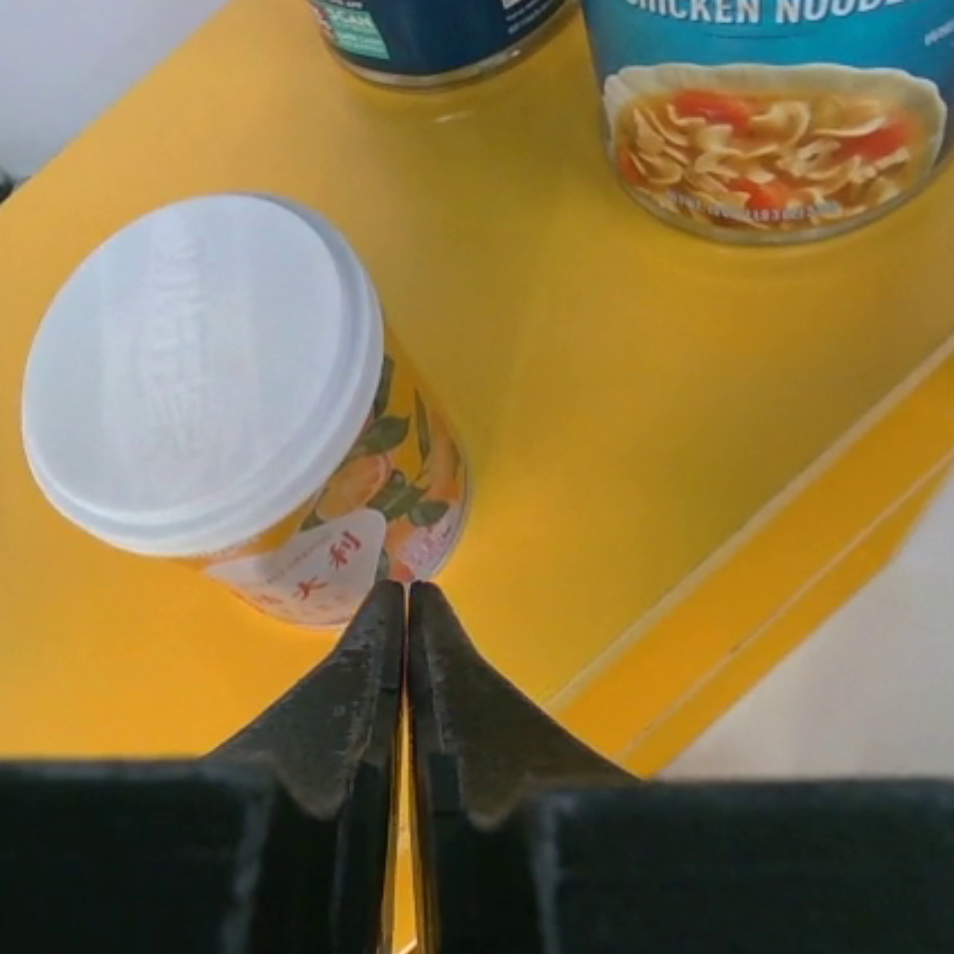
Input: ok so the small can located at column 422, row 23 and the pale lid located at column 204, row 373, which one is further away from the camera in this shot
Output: The small can
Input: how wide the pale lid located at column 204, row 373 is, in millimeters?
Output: 65 millimeters
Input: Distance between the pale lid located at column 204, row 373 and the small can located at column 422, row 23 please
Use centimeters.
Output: 13.5 centimeters
